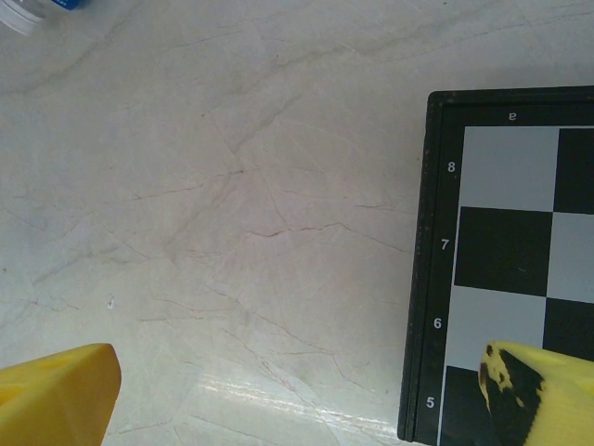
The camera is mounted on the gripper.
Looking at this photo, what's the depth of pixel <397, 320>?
9 inches, roughly.
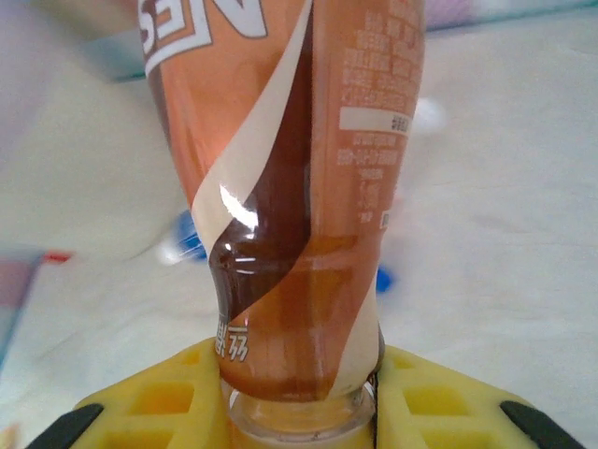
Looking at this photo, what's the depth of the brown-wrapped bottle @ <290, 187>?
2 inches, roughly.
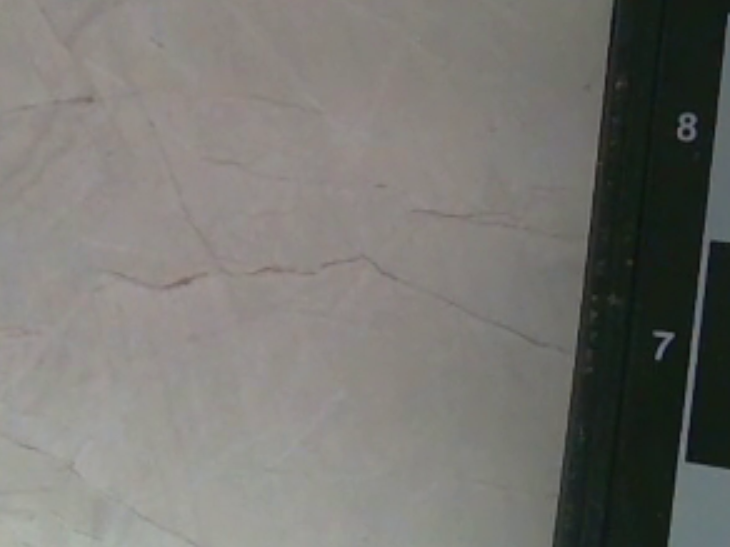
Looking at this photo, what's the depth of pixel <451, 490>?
9 inches, roughly.
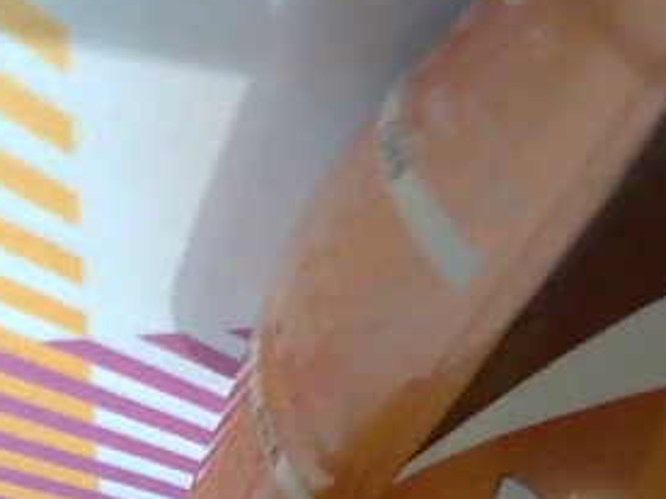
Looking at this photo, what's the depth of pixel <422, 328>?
3 inches, roughly.
